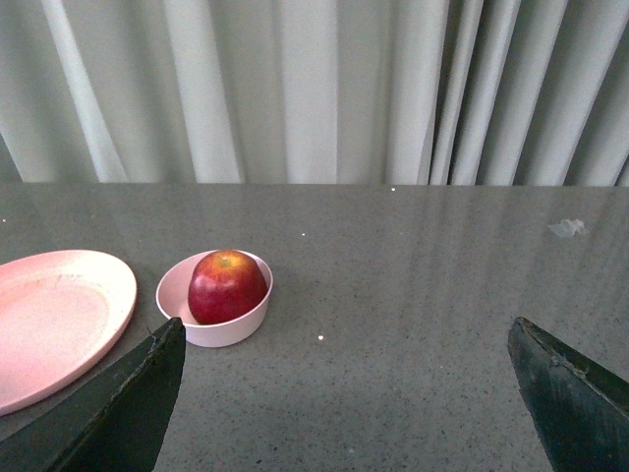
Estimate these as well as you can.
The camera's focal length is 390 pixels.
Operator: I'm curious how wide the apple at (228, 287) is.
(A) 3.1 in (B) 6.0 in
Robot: (A)
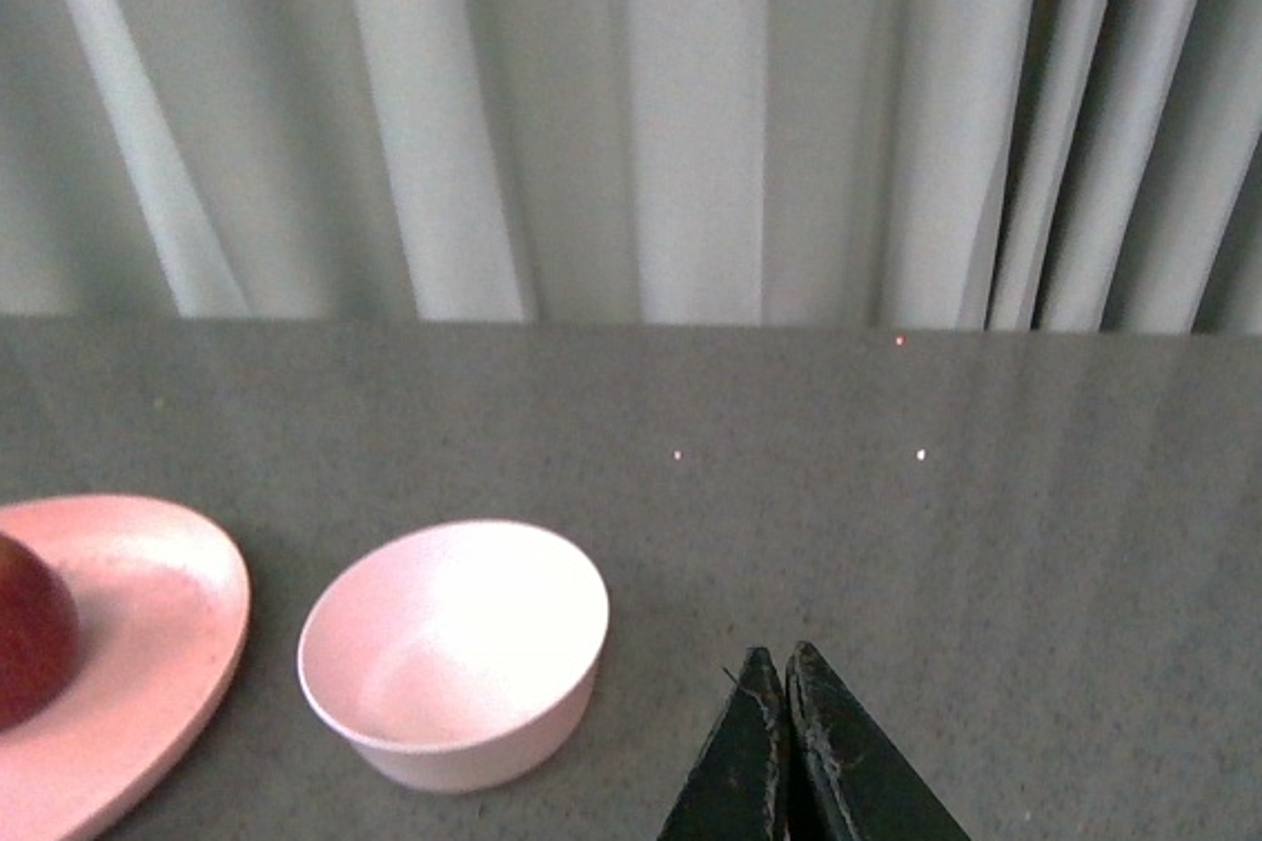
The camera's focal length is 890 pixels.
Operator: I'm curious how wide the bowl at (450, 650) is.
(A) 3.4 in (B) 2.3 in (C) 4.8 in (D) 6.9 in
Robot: (C)
